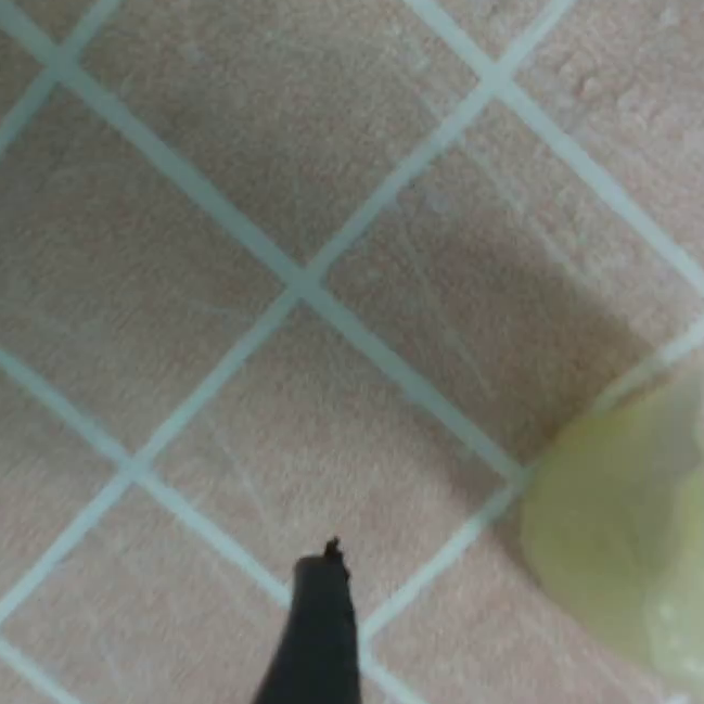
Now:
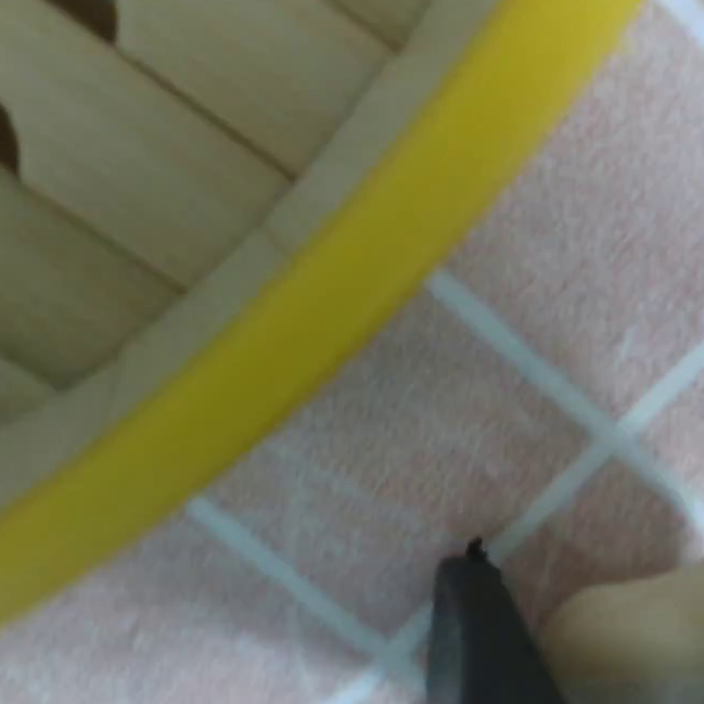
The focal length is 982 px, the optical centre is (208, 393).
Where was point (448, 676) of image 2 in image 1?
on the gripper
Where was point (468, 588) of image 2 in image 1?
on the gripper
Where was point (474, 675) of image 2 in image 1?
on the gripper
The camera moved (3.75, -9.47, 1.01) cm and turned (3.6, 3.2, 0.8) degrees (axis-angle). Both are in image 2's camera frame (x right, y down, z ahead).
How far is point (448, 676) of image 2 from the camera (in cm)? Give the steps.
Match in image 1: it moves with the camera, so can't triangulate
Depth by eye ≈ 9.4 cm
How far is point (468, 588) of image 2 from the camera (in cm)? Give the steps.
Match in image 1: it moves with the camera, so can't triangulate
Depth by eye ≈ 10.1 cm
